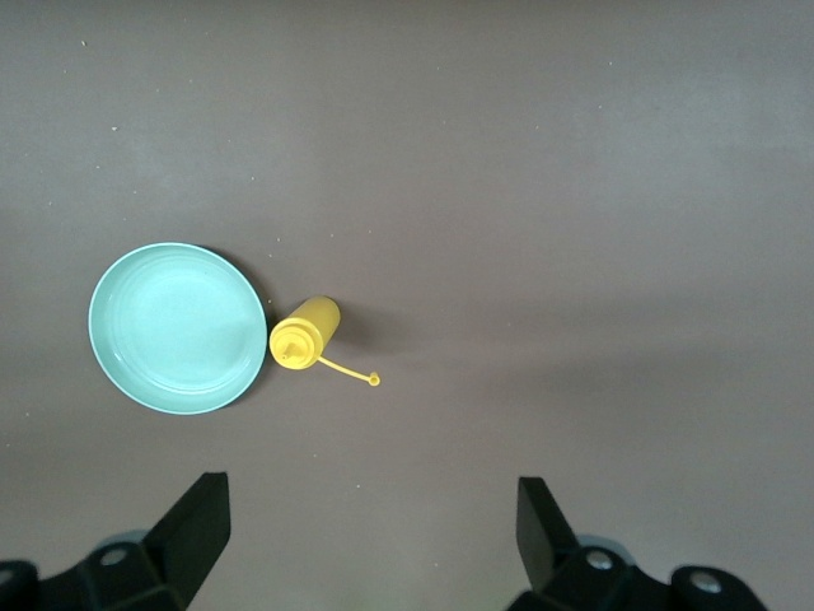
Which way and how far, horizontally and vertically, to line the fingers up with the yellow squeeze bottle near (300, 336)?
A. left 8.1 cm / up 0.4 cm B. right 8.1 cm / up 0.4 cm
Answer: A
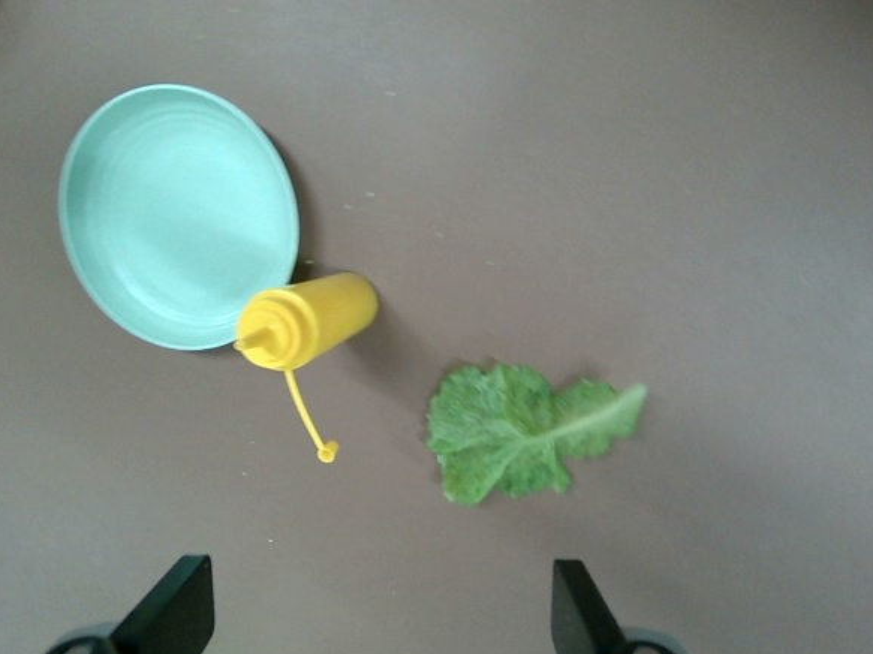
Which way and how far, horizontally and vertically, to line the fingers up with the plate near (180, 216)?
A. left 18.3 cm / up 14.1 cm B. right 18.3 cm / up 14.1 cm C. right 18.3 cm / down 14.1 cm D. left 18.3 cm / down 14.1 cm
Answer: A
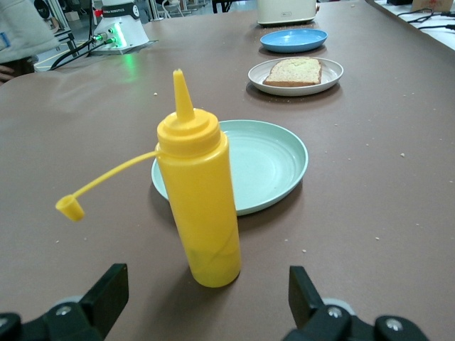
Which way and how far, horizontally and vertically, to line the fingers up with the bottle near (192, 148)?
A. left 1.0 cm / down 7.3 cm B. left 1.0 cm / up 7.3 cm
Answer: B
